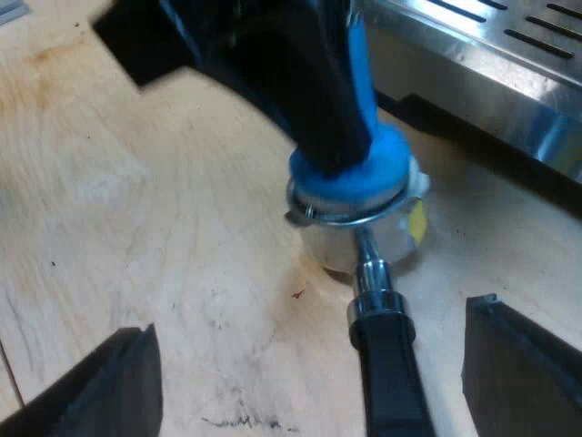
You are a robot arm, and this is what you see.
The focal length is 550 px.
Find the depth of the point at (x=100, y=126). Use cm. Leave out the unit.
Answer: 37.2
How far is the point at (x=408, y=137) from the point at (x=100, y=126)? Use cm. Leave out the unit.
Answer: 20.3
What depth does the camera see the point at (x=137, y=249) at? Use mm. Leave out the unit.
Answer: 291
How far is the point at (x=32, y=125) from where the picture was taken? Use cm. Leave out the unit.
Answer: 38.6
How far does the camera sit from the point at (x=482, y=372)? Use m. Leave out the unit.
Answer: 0.104
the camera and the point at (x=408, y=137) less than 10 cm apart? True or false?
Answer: False
